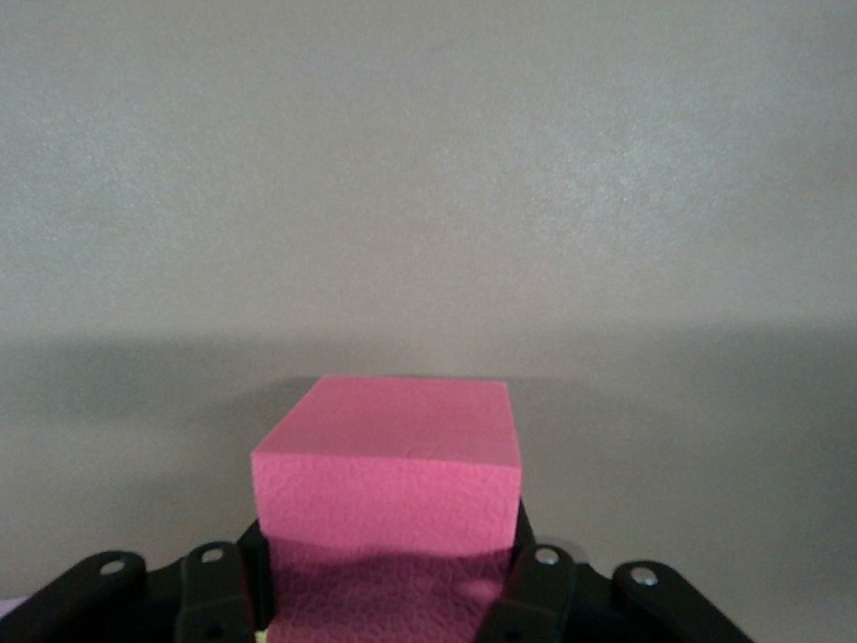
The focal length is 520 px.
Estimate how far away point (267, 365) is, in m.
0.198
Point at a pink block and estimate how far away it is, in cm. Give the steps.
Position in the image: (388, 476)
Edges: (257, 509), (516, 509)
Span in the image = 516 - 257 = 259 px
Actual span ≈ 5.8 cm
Depth = focal length · actual span / span in the image = 520 · 5.8 / 259 = 11.6 cm
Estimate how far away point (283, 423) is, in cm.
13.0
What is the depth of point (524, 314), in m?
0.201
